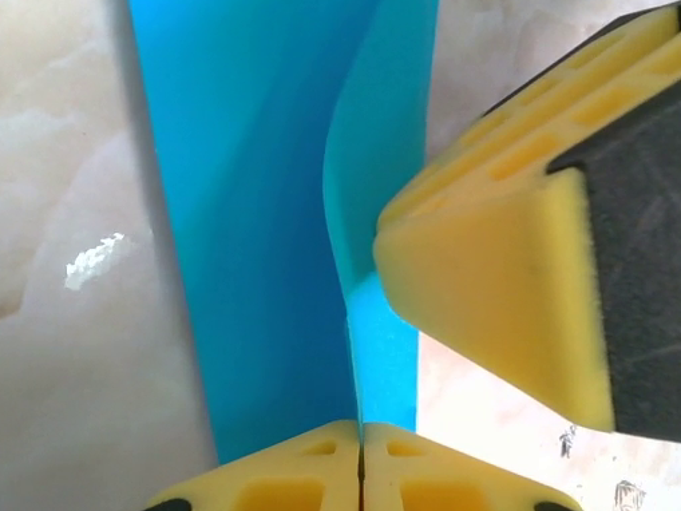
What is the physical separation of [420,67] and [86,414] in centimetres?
10.4

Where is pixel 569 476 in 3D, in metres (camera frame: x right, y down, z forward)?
(0.071, 0.069, 0.160)

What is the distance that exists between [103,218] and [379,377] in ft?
0.207

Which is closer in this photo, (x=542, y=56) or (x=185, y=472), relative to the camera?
(x=185, y=472)

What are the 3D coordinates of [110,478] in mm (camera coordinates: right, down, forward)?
(-38, 36, 87)

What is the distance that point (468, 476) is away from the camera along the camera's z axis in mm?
70

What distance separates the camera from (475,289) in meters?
0.072

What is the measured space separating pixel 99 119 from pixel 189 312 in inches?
1.41

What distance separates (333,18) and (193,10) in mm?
32

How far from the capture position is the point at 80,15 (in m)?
0.087

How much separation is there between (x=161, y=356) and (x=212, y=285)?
0.015 metres

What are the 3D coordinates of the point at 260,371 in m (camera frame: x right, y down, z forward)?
(-0.015, 0.022, 0.102)

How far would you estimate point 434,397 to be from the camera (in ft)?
0.425

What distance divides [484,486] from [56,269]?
0.233ft

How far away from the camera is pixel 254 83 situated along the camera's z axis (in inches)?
4.08

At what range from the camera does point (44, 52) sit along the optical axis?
84 mm

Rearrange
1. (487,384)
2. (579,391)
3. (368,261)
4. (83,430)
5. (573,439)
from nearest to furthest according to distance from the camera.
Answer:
(579,391) → (83,430) → (368,261) → (487,384) → (573,439)

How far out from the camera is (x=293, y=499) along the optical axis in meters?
0.072

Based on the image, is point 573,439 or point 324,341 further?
point 573,439

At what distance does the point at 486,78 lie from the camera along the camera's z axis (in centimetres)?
14.7

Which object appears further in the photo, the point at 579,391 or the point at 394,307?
the point at 394,307

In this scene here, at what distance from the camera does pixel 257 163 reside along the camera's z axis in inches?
4.08

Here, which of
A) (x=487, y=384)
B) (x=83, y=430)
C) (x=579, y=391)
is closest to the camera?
(x=579, y=391)
